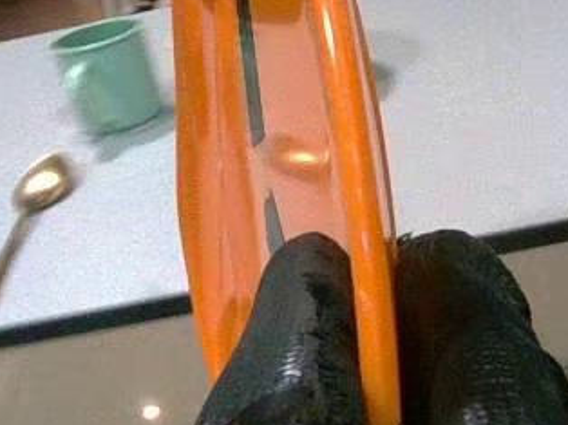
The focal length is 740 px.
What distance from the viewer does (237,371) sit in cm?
6.9

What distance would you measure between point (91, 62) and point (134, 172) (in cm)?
11.3

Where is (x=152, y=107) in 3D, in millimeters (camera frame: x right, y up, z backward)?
(-112, 90, -633)

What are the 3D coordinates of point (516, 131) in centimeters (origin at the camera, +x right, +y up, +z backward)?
(15.2, 5.3, -47.1)

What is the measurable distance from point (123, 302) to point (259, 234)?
0.246 metres

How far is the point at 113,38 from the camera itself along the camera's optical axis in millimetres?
594

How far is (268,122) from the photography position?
147 millimetres

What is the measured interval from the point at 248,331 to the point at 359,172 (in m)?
0.020

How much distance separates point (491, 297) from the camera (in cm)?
7.5

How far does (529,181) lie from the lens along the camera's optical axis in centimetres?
41.7

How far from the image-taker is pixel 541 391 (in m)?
0.064

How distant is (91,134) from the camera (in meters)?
0.622

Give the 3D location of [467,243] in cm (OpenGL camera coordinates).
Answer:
(2.2, -0.4, -8.5)

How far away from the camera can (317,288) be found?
7.6cm

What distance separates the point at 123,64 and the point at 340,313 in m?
0.573

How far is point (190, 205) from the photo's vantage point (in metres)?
0.222
